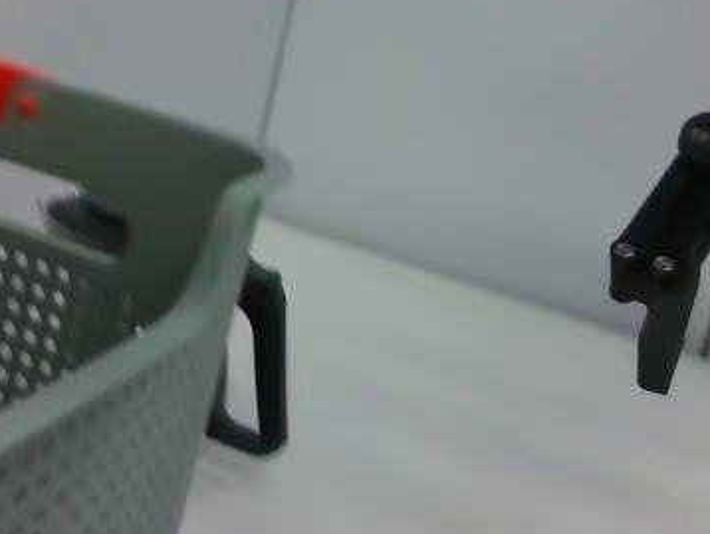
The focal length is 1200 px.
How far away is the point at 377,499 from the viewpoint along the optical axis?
1.967ft

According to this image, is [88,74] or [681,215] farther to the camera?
[88,74]

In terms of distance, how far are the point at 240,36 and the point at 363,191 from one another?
0.529 ft

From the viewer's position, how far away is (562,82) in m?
0.91

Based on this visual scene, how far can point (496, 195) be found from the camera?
3.104 feet

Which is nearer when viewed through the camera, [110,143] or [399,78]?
[110,143]

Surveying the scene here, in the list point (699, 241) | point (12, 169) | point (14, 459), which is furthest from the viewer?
point (12, 169)

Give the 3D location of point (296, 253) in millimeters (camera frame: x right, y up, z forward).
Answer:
(-45, 11, 935)

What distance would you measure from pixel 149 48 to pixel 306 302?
20.5cm

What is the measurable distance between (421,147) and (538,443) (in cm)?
32.2

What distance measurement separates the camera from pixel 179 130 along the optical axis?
0.44m

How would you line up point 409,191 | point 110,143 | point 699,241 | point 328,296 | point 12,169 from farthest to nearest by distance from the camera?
1. point 409,191
2. point 328,296
3. point 12,169
4. point 110,143
5. point 699,241

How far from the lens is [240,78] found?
3.089 feet

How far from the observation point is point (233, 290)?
15.56 inches

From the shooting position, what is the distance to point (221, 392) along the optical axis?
1.933 ft

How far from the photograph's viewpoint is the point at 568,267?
942 millimetres

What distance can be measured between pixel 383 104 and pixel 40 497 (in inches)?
27.26

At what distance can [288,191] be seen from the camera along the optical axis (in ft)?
3.29

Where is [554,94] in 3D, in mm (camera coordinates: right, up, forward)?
(147, 128, 914)

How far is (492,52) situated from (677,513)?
395 mm

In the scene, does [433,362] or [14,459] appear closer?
[14,459]

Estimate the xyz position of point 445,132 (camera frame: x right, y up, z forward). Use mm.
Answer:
(70, 105, 948)

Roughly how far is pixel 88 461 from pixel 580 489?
1.306 ft
